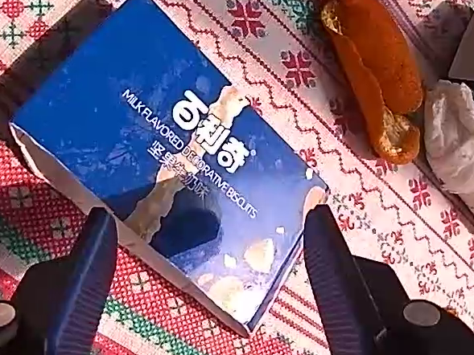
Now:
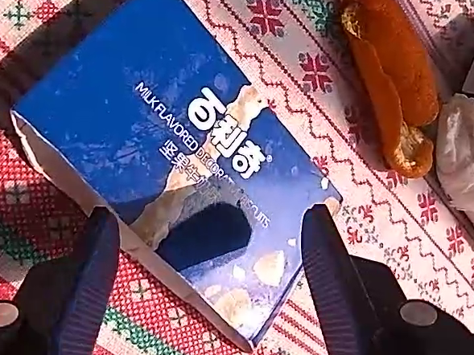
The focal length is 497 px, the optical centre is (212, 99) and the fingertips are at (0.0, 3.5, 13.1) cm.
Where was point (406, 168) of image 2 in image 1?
[393, 155]
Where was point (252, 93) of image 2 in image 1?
[233, 93]
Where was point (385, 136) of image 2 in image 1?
[370, 125]
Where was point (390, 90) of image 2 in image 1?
[371, 81]
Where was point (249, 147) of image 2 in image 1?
[233, 143]
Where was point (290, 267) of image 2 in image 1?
[279, 254]
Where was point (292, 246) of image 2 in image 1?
[280, 234]
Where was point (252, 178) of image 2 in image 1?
[237, 172]
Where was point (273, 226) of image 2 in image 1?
[260, 215]
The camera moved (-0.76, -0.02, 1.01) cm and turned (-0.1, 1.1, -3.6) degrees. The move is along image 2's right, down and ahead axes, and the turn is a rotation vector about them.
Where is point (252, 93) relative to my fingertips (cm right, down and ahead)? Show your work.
Match in image 1: (233, 93)
Lens distortion: small
Without the rotation = (233, 93) rotated by (0.1, -1.1, 3.6) degrees = (224, 93)
Parallax in x = 224 - 252 = -28 px
Pixels from centre = 224 - 212 = 12 px
Depth = (focal length * move right - pixels from centre * move ahead) / parallax = (497 * (-0.76) - 12 * 1.01) / (-28) = (-377.72 - 12.12) / (-28) = -389.84 / (-28) = 13.9 cm
Right of the camera = (x - centre x) * depth / focal length = (252 - 212) * 13.9 / 497 = 1.1 cm
Down from the camera = (y - centre y) * depth / focal length = (93 - 99) * 13.9 / 497 = -0.2 cm
From the fingertips = (right, down, depth) - fingertips = (1.1, -0.2, 13.9) - (0.0, 3.5, 13.1) = (1.1, -3.7, 0.8) cm
Would the fingertips close on that exact spot? no
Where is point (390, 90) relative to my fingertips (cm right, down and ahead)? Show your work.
Match in image 1: (371, 81)
Lens distortion: small
Without the rotation = (371, 81) rotated by (0.1, -1.1, 3.6) degrees = (361, 90)
Parallax in x = 361 - 390 = -29 px
Pixels from centre = 361 - 212 = 149 px
Depth = (focal length * move right - pixels from centre * move ahead) / parallax = (497 * (-0.76) - 149 * 1.01) / (-29) = (-377.72 - 150.49) / (-29) = -528.21 / (-29) = 18.2 cm
Right of the camera ~ 6.8 cm
Down from the camera ~ -0.3 cm
From the fingertips = (right, down, depth) - fingertips = (6.8, -0.3, 18.2) - (0.0, 3.5, 13.1) = (6.8, -3.8, 5.1) cm
Would the fingertips close on that exact spot? no
